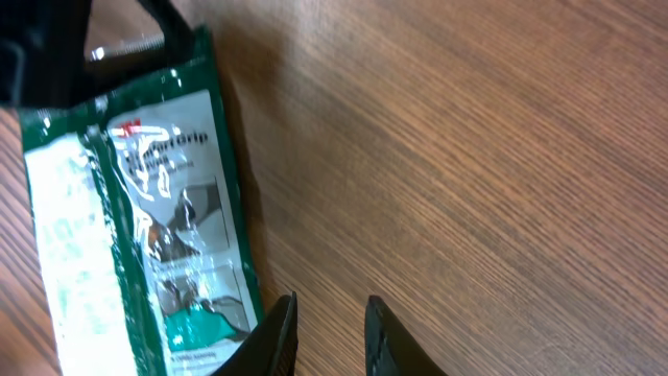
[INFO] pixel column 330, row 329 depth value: 0.181 metres.
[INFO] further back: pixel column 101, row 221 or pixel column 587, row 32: Pixel column 101, row 221.
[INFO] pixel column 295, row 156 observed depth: 0.185 metres.
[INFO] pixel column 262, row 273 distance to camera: 0.187 metres.
